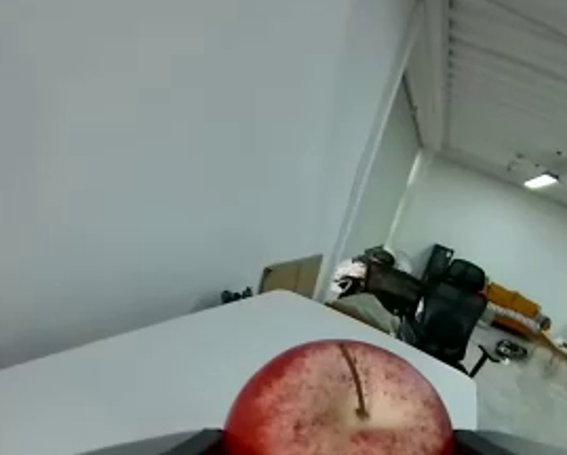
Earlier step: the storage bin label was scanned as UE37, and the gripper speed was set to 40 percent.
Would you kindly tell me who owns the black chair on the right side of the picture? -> I'm sorry, but I can't tell from the photo who owns the chair.
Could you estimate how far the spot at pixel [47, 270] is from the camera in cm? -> 48.5
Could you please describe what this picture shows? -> The picture shows a reddish apple close to the camera in front of a white surface, with a pale wall on the left and a room with a black chair, assorted items and a lit ceiling light on the right.
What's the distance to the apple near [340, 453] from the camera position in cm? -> 6.5
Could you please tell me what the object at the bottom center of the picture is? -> It is a red apple with a brown stem.
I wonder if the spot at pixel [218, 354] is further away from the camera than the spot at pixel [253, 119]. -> no
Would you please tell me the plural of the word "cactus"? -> The plural of "cactus" is "cacti", though "cactuses" is also accepted.
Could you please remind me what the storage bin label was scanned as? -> The storage bin label was scanned as UE37.
